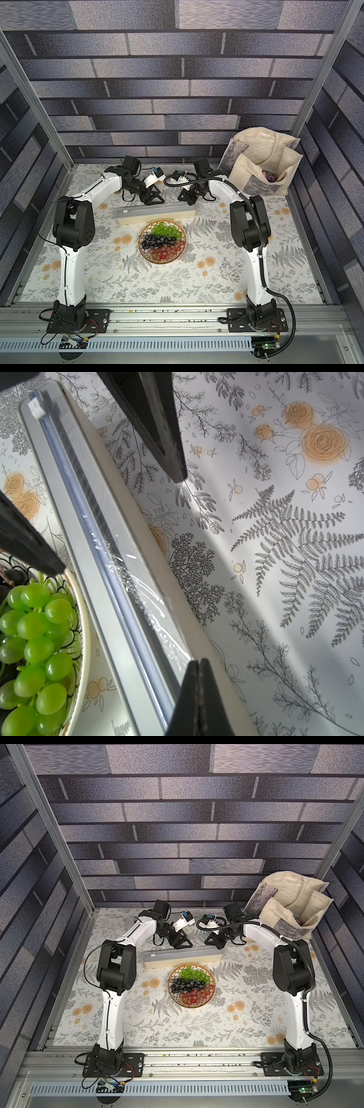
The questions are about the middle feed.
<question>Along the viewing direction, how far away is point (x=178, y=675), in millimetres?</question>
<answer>118 mm.</answer>
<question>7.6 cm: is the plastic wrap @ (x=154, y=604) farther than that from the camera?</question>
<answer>Yep.</answer>
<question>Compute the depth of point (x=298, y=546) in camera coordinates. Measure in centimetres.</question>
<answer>16.9 cm.</answer>
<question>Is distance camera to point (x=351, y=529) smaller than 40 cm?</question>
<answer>Yep.</answer>
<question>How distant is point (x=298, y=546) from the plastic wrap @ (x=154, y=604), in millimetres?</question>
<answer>130 mm.</answer>
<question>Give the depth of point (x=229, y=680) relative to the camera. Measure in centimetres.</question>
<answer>15.5 cm.</answer>
